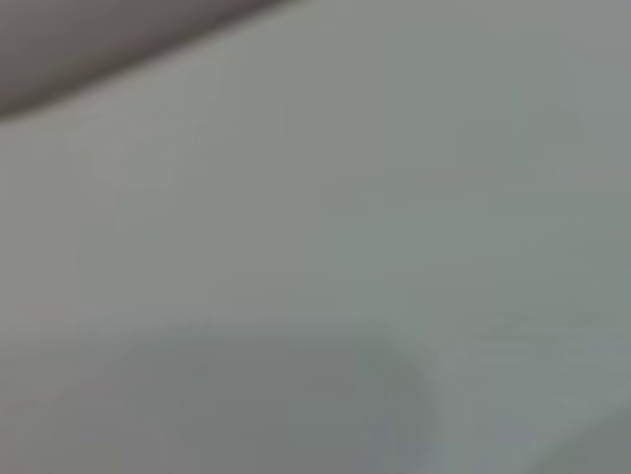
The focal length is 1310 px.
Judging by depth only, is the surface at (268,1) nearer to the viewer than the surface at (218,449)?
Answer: no
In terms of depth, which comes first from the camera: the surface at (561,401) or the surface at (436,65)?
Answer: the surface at (561,401)
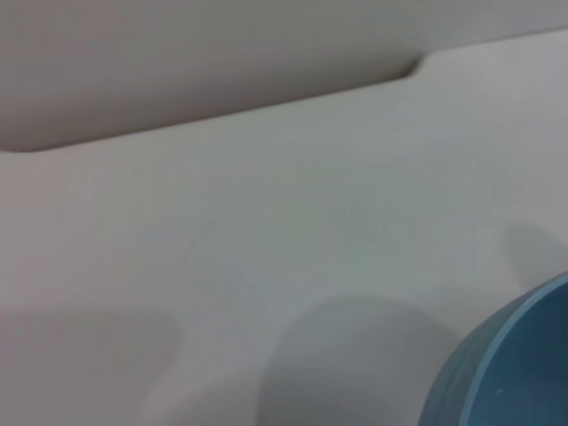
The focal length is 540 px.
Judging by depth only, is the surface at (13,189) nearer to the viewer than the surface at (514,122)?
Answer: yes
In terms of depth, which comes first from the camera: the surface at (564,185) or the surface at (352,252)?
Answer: the surface at (352,252)
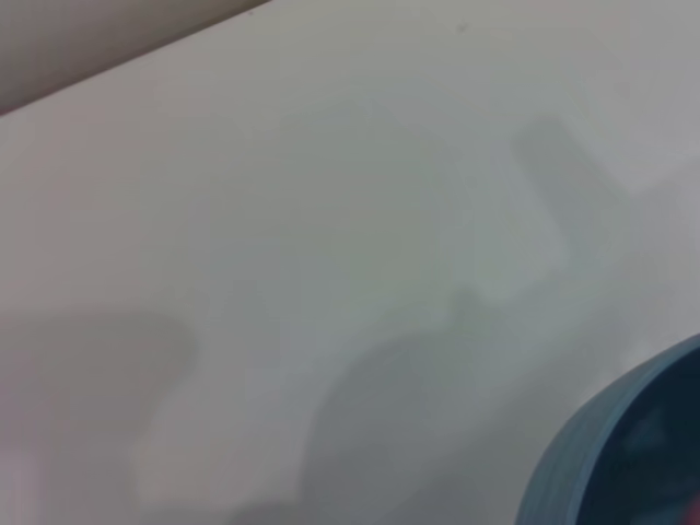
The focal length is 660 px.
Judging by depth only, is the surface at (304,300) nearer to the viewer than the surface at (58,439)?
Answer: no
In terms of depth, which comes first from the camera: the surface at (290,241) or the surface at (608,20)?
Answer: the surface at (290,241)
